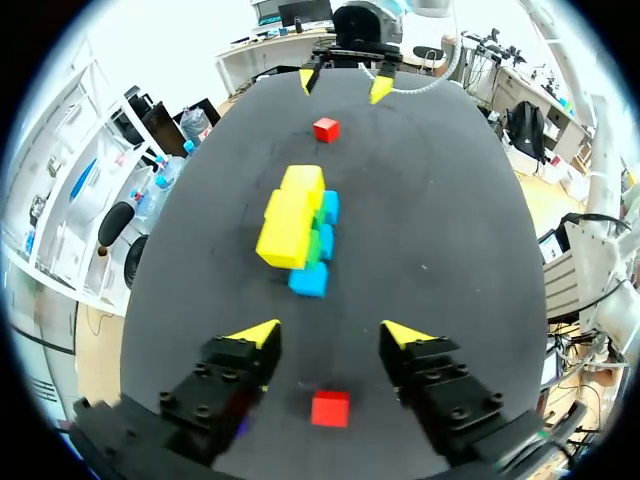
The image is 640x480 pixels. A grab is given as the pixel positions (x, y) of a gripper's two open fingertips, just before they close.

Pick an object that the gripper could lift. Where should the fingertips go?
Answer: [[263, 208], [337, 224]]

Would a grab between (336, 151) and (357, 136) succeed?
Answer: No

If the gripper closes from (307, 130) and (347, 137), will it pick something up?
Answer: Yes

